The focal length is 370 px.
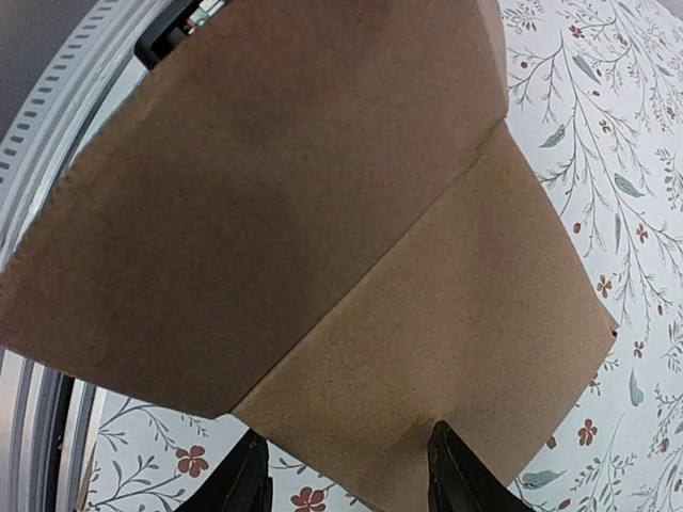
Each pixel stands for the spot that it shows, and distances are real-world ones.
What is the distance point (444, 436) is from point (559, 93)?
25.9 cm

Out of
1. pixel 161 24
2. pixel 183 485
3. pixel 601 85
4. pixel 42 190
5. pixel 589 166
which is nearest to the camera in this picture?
pixel 161 24

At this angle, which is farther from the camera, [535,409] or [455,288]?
[535,409]

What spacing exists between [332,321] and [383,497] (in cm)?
6.6

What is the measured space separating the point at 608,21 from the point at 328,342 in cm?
43.0

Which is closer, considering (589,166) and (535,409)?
(535,409)

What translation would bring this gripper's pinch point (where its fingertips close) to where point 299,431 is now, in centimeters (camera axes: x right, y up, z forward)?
(-1.2, 0.8, -0.9)

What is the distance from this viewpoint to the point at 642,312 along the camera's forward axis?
190mm

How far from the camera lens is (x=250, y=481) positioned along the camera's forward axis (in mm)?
72

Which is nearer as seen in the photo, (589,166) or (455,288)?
(455,288)

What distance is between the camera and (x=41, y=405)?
15.3cm

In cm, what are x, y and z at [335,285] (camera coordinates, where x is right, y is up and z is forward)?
(-0.2, -0.7, 7.7)

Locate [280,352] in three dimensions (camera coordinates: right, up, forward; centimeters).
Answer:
(-1.4, -2.2, 7.7)

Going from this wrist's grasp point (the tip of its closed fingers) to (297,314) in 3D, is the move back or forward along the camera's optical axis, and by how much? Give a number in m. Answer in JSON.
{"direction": "back", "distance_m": 0.019}

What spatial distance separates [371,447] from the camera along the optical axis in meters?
0.09

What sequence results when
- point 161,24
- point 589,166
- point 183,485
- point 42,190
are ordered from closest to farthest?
1. point 161,24
2. point 183,485
3. point 42,190
4. point 589,166

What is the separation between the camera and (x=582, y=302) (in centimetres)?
11.1

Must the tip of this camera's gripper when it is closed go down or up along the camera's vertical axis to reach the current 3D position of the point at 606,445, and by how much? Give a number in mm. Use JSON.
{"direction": "down", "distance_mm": 70}

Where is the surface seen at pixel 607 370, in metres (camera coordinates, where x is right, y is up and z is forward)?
(0.167, -0.074, 0.179)

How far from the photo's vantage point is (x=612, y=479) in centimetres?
16.3

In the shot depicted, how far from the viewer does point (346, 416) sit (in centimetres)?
8.7

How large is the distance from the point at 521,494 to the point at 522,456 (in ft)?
0.26

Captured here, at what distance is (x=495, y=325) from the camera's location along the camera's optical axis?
3.86 inches

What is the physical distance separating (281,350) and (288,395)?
1.3 cm

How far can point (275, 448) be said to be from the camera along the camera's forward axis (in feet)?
0.53

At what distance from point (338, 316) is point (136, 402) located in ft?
0.48

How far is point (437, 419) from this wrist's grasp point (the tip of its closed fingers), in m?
0.03
